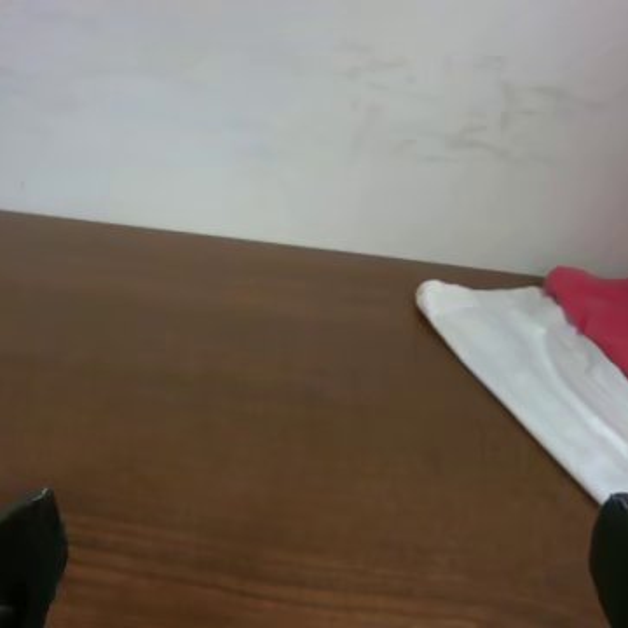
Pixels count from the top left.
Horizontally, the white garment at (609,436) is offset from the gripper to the right.
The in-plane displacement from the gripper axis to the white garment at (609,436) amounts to 0.19 meters right and 0.16 meters down.
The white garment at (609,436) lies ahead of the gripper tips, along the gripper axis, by 0.24 meters.
